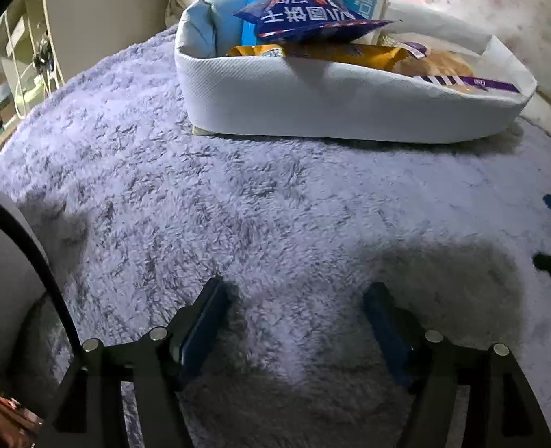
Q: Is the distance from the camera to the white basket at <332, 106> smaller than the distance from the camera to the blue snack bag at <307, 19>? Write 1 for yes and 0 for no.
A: 0
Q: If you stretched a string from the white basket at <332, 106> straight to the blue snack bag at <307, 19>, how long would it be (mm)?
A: The distance is about 60 mm.
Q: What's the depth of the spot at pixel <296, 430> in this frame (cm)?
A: It's about 8.1 cm away.
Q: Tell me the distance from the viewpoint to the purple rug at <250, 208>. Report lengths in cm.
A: 14.8 cm or so.
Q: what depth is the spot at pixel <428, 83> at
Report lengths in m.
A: The spot at pixel <428, 83> sits about 0.114 m away.
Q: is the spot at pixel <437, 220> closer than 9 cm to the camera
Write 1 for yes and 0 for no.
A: 0
